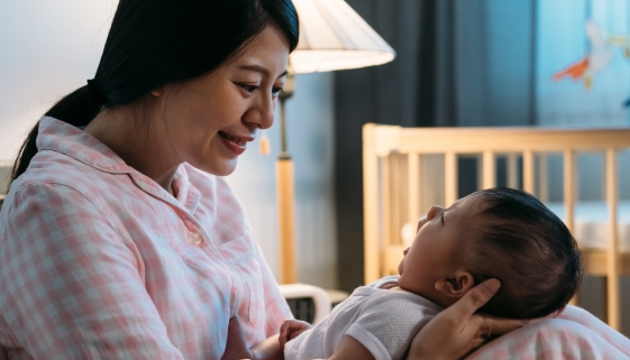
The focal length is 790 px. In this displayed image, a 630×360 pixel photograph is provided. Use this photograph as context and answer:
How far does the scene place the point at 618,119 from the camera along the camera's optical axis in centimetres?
287

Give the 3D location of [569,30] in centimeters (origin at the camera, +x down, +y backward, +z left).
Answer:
(-55, -290, -94)

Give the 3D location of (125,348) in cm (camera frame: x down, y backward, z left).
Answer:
(18, -82, 20)

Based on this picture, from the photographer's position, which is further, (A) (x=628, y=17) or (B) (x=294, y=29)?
(A) (x=628, y=17)

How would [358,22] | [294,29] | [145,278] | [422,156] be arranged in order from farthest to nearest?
[422,156], [358,22], [294,29], [145,278]

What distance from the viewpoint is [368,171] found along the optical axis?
239 cm

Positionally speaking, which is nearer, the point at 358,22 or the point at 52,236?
the point at 52,236

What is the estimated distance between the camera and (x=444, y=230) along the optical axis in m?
1.04

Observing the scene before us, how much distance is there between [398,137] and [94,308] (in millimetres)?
1571

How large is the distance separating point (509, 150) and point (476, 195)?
1.17m

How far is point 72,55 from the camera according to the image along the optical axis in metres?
1.92

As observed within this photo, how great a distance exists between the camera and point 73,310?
83 centimetres

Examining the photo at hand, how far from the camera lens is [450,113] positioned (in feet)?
9.82

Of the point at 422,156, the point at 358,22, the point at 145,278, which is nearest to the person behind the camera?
the point at 145,278

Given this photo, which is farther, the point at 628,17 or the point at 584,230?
the point at 628,17

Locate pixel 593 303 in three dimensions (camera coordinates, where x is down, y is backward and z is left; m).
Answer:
(0.48, -3.00, -1.07)

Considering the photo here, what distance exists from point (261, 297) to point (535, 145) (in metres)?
1.15

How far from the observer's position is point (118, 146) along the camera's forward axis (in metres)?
1.10

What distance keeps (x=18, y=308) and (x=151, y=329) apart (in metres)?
0.15

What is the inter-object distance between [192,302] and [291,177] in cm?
133

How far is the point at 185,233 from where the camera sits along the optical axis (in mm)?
1095

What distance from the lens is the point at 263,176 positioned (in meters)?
2.85

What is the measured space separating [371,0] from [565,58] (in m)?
0.80
